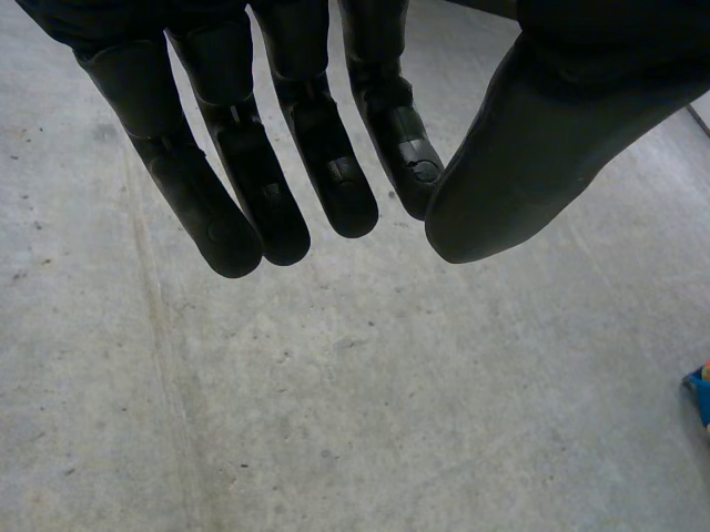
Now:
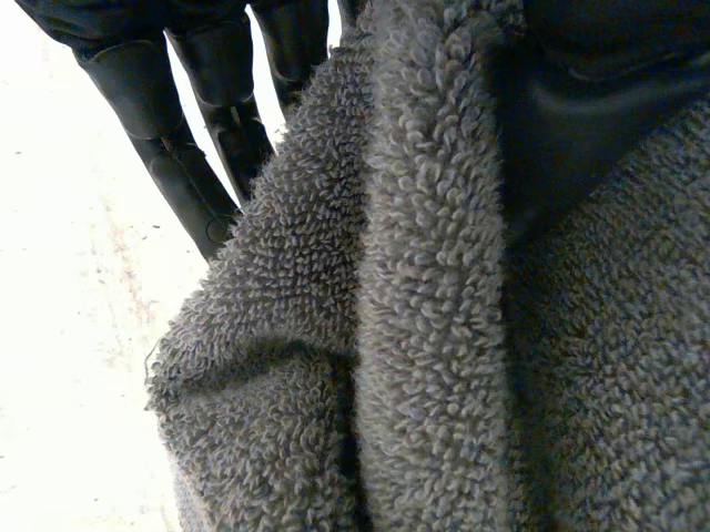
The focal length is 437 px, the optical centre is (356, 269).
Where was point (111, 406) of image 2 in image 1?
out of view
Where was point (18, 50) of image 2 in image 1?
[132, 314]
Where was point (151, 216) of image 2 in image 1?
[239, 455]
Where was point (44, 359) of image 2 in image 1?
out of view
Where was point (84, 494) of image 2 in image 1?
out of view
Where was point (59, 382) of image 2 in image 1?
out of view
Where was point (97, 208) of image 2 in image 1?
[189, 455]
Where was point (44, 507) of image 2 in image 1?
out of view
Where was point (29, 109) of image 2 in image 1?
[136, 365]
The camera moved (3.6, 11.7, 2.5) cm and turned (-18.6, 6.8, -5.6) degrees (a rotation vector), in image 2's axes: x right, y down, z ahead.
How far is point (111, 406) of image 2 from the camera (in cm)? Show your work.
Match in image 1: out of view, so can't triangulate
Estimated depth ≈ 57.8 cm
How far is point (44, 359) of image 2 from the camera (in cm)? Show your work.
Match in image 1: out of view, so can't triangulate
Estimated depth ≈ 54.5 cm
